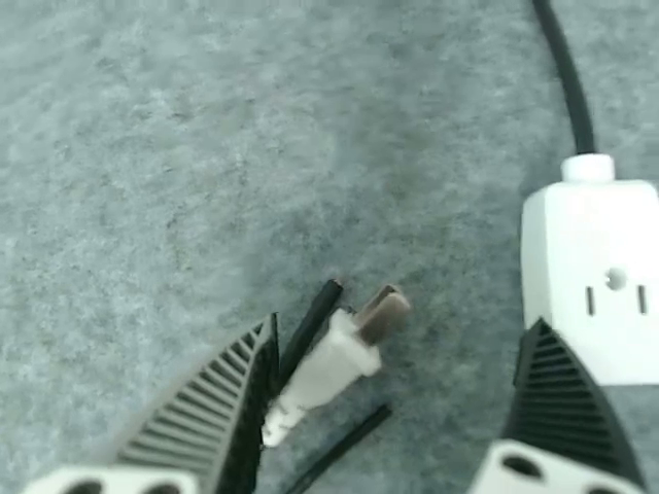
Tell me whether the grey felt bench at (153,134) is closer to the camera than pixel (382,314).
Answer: no
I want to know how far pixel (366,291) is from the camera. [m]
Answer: 0.136 m
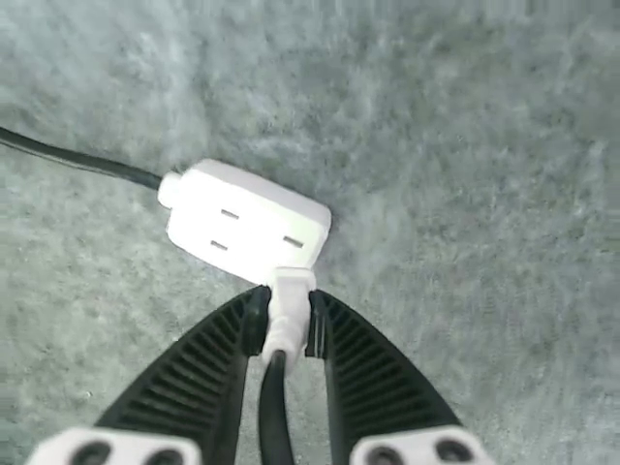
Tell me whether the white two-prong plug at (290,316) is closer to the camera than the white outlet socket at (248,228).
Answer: yes
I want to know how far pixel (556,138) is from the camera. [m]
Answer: 0.147 m
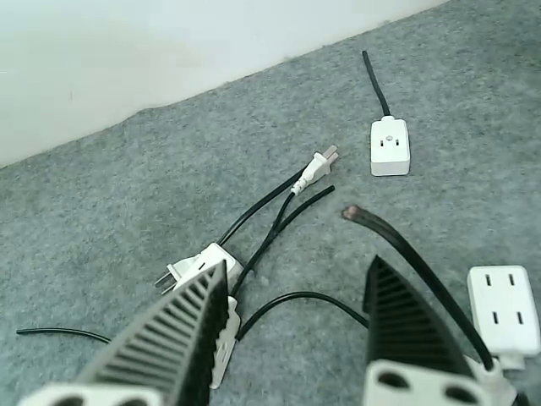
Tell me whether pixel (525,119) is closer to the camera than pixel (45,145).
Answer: yes
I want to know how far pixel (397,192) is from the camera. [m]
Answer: 0.305 m
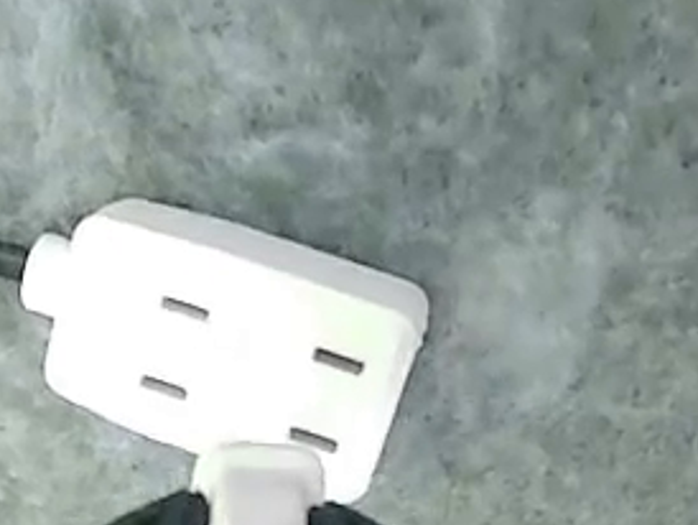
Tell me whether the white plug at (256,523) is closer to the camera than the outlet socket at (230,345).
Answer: yes
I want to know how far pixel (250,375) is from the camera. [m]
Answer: 0.157 m
